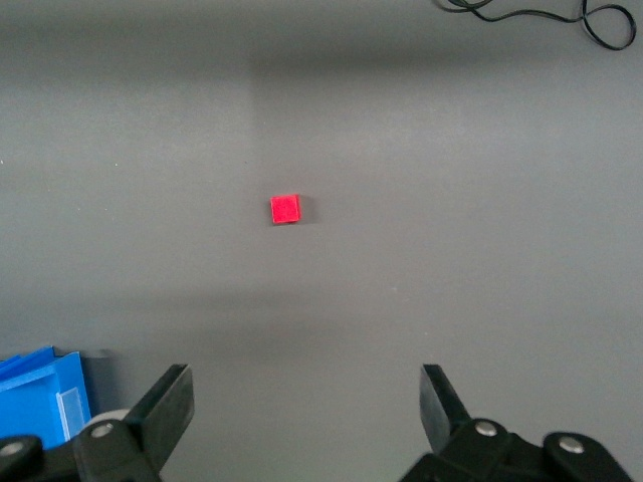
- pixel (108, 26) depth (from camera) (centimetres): 55.0
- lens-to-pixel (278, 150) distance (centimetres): 56.5
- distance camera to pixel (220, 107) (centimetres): 56.0
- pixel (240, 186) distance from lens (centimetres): 57.6
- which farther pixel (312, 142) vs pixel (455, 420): pixel (312, 142)
